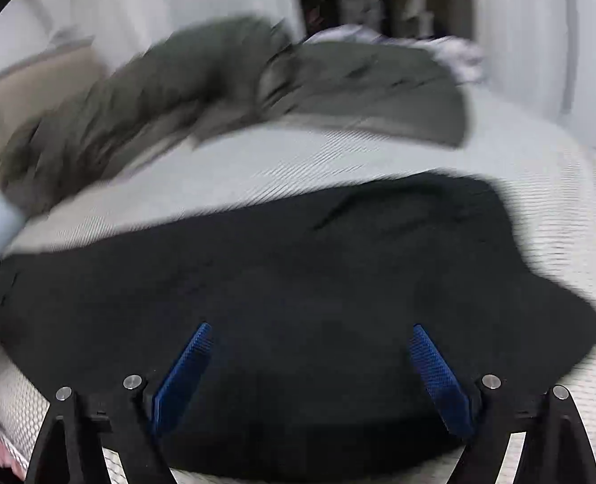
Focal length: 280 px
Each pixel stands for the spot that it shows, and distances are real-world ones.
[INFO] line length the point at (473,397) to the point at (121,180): 78.9 centimetres.
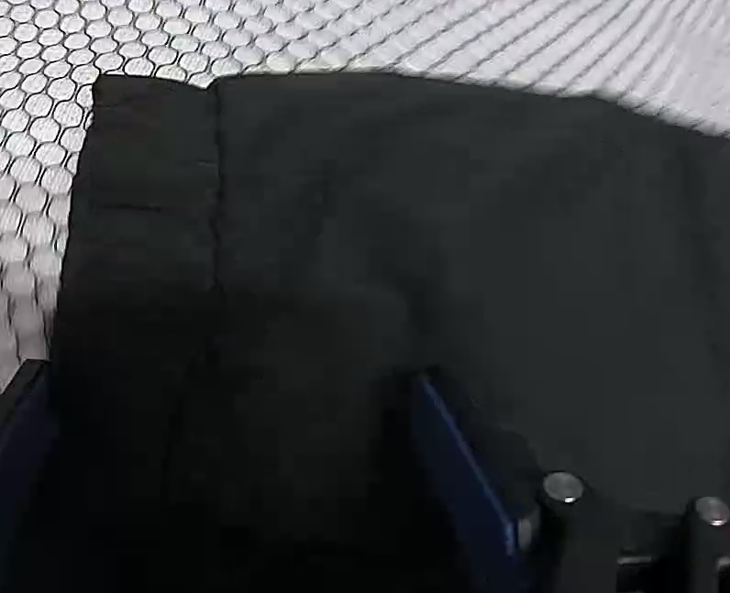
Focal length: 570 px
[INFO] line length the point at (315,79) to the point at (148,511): 12.3 centimetres.
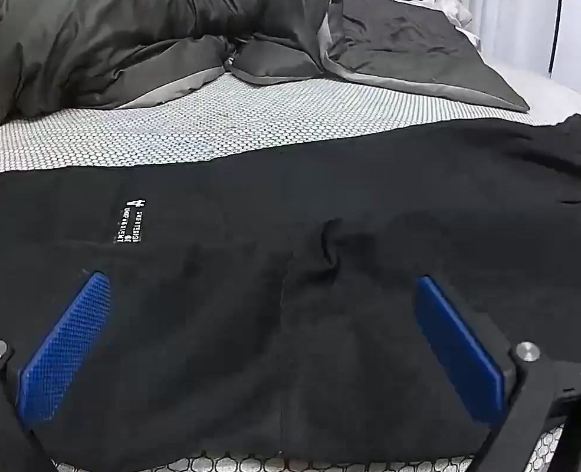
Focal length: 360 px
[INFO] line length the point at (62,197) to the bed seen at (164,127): 24.0 centimetres.
